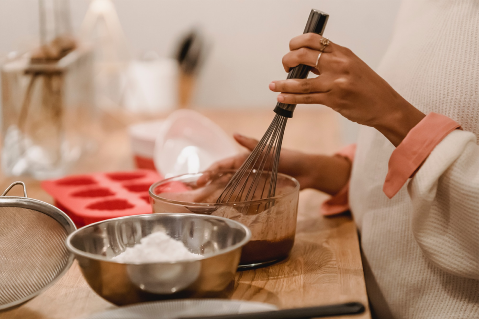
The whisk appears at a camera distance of 898 mm.
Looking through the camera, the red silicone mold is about 1147 mm away.
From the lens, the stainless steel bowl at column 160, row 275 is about 715 mm away.
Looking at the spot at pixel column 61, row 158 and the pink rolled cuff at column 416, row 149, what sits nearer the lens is the pink rolled cuff at column 416, row 149.
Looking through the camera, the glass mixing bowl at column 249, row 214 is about 841 mm away.
